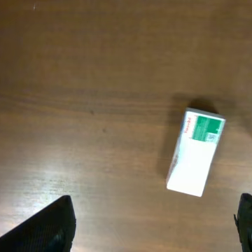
Is the carton near (196, 161) small enough across to fit a 0.02 m opening?
a) Yes b) No
Answer: b
Estimate the physical length of the carton near (196, 161) from the picture.
a) 0.21 m b) 0.12 m
Answer: b
